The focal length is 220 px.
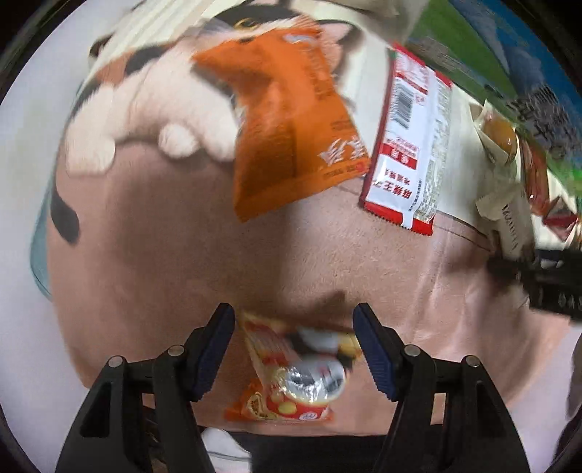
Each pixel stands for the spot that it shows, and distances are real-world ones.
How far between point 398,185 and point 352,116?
0.051 meters

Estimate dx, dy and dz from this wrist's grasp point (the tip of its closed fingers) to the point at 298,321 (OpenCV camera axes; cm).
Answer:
(0.3, 1.1, 0.1)

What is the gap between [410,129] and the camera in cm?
11.9

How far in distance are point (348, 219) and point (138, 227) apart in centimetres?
13.0

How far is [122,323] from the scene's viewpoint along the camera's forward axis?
122 mm

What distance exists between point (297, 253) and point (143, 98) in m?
0.143

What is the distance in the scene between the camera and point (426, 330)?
139 mm

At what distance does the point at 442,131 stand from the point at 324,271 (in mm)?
135

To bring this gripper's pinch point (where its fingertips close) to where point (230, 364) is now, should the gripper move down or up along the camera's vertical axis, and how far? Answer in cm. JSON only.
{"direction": "down", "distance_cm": 4.8}

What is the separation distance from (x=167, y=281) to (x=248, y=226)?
6.2 centimetres

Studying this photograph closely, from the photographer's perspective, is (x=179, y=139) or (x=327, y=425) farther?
(x=327, y=425)

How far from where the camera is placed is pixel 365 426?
0.524 ft

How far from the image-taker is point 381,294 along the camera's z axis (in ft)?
0.435

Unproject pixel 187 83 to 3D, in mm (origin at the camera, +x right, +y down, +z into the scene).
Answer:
(-62, -95, 93)

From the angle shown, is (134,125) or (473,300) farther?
(473,300)

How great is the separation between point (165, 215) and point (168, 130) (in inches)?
1.98

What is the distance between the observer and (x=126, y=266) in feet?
0.384

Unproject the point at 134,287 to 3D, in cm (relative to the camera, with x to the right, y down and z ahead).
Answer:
(-10.5, 2.7, 11.9)

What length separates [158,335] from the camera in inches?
4.91

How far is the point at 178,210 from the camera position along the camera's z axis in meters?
0.116

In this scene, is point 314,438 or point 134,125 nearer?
point 134,125

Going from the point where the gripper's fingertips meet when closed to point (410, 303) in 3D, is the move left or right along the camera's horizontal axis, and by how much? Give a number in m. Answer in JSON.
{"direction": "right", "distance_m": 0.080}

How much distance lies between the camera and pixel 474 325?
14.2 cm

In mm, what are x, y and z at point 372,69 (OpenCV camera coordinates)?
(56, -125, 113)

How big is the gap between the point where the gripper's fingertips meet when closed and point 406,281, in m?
0.076
